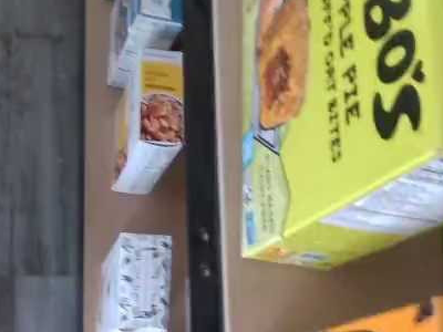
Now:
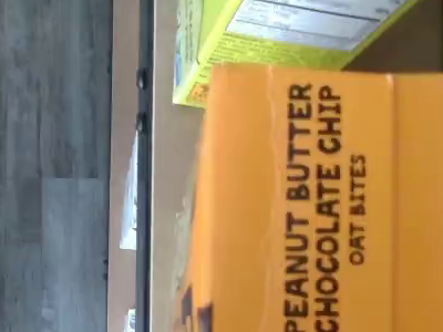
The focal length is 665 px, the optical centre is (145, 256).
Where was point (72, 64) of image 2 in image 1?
[43, 171]
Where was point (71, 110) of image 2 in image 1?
[43, 212]
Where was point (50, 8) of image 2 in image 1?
[22, 119]
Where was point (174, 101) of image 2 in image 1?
[243, 256]
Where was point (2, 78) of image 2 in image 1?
out of view
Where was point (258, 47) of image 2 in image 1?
[337, 231]
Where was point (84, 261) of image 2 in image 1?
out of view
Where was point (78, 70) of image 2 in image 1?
[49, 176]
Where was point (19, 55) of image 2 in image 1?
out of view
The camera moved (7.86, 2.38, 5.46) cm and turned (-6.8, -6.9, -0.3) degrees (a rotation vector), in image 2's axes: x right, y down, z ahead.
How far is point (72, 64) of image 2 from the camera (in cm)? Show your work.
Same point in image 1: (43, 171)
Lens distortion: small
Without the rotation = (43, 171) rotated by (6.8, 6.9, 0.3) degrees = (123, 90)
Disparity in x = 123 - 72 = 51 px
Pixels from centre = 123 - 145 = -22 px
Depth = (focal length * move right - pixels from centre * move ahead) / disparity = (665 * 7.86 - (-22) * 5.46) / 51 = (5226.9 - (-120.12)) / 51 = 5347.02 / 51 = 104.8 cm
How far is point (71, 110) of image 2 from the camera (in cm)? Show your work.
Same point in image 1: (43, 212)
Lens distortion: small
Without the rotation = (43, 212) rotated by (6.8, 6.9, 0.3) degrees = (123, 132)
Disparity in x = 123 - 71 = 52 px
Pixels from centre = 123 - 145 = -22 px
Depth = (focal length * move right - pixels from centre * move ahead) / disparity = (665 * 7.86 - (-22) * 5.46) / 52 = (5226.9 - (-120.12)) / 52 = 5347.02 / 52 = 102.8 cm
